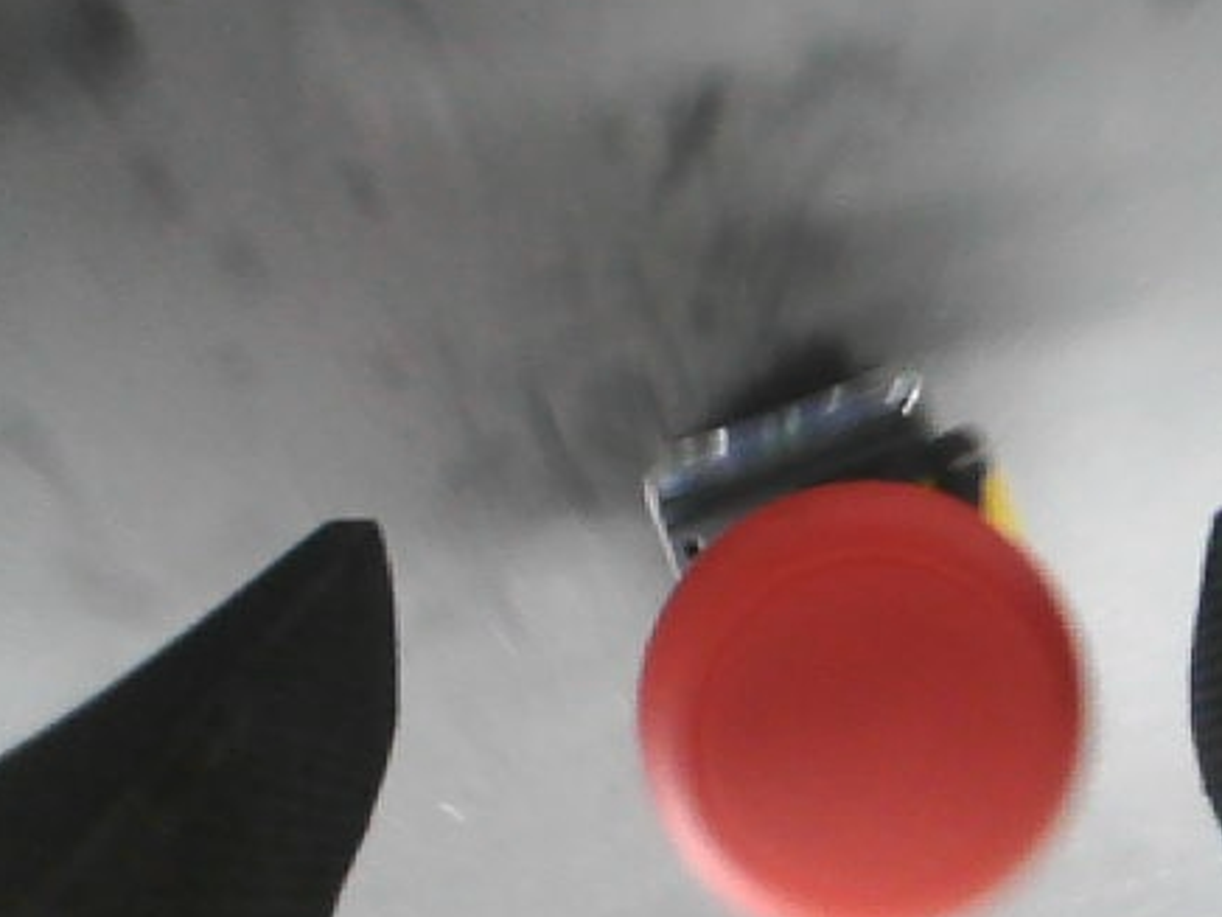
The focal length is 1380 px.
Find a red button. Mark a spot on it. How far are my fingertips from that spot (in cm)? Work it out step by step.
Where the fingertips would meet: pixel (806, 608), depth ≈ 12.0 cm
Red button: pixel (864, 688), depth ≈ 11.1 cm
Forward = object depth - fingertip depth = 11.1 - 12.0 = -0.9 cm
Right of the fingertips ≈ 0.5 cm
Down from the fingertips ≈ 0.4 cm
Total distance = √(forward² + right² + down²) = √((-0.9)² + 0.5² + 0.4²) = 1.1 cm
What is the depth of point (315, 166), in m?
0.184
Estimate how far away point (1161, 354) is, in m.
0.191
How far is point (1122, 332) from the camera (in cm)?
19.0
